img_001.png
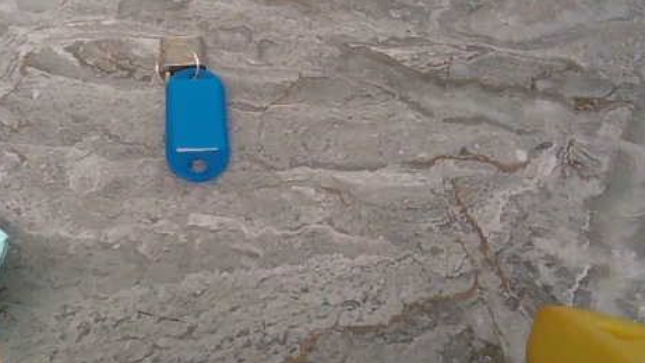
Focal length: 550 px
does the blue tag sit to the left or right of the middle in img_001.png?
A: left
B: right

A: left

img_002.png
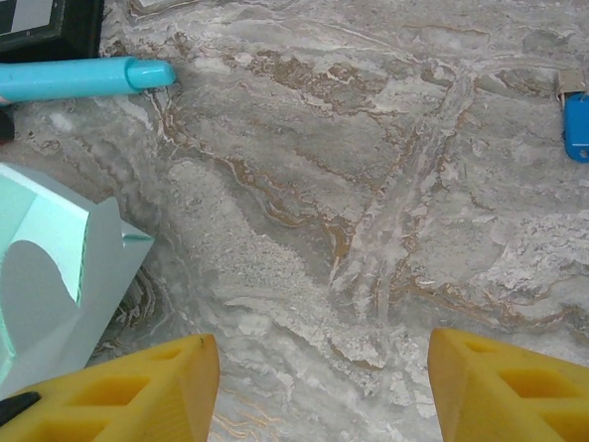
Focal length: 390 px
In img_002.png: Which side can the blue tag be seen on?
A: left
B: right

B: right

